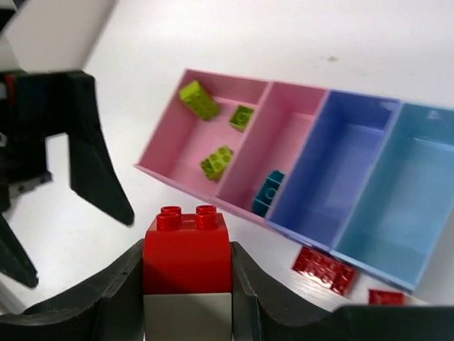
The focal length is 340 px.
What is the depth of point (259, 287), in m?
0.091
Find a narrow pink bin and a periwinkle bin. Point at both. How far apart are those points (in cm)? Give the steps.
Narrow pink bin: pixel (184, 139), depth ≈ 54.4 cm
Periwinkle bin: pixel (324, 185), depth ≈ 41.0 cm
Difference across the image ≈ 19.5 cm
Depth difference = 54.4 - 41.0 = 13.4 cm
Distance = √(difference across the image² + depth difference²) = √(19.5² + 13.4²) = 23.7 cm
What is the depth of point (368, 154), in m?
0.395
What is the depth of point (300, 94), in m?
0.406
